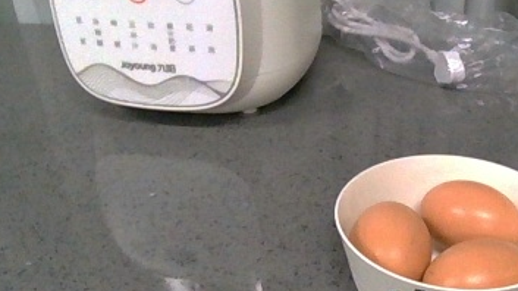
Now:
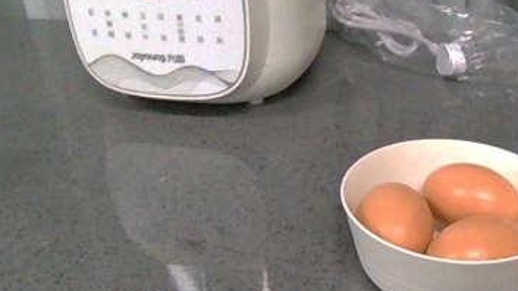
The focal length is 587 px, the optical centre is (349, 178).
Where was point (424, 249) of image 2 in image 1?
[422, 273]
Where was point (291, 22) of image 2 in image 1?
[285, 30]
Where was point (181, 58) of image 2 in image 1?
[172, 67]
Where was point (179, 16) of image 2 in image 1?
[170, 25]
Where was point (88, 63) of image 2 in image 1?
[77, 72]
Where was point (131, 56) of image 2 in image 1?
[120, 65]
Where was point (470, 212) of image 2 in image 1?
[469, 233]
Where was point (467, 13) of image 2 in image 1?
[466, 20]
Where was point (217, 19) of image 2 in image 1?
[209, 28]
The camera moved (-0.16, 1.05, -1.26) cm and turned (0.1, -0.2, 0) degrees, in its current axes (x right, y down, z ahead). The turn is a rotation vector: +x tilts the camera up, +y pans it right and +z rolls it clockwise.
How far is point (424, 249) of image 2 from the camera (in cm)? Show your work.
Match in image 1: (422, 273)
Lens distortion: small
Without the rotation = (422, 273) rotated by (-0.1, 0.2, 0) degrees = (424, 274)
Parallax in y = 274 − 249 = 25 px
Pixels from centre = 274 − 178 = 96 px
Depth = (focal length × move down − pixels from centre × move ahead) / parallax = (587 × 1.05 − 96 × (-1.26)) / 25 = (616.35 − (-120.96)) / 25 = 737.31 / 25 = 29.5 cm
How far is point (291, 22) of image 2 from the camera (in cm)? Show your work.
Match in image 1: (285, 30)
Lens distortion: small
Without the rotation = (285, 30) rotated by (-0.1, 0.2, 0) degrees = (287, 31)
Parallax in y = 31 − 22 = 9 px, too small to triangulate
Depth by eye ≈ 47.9 cm
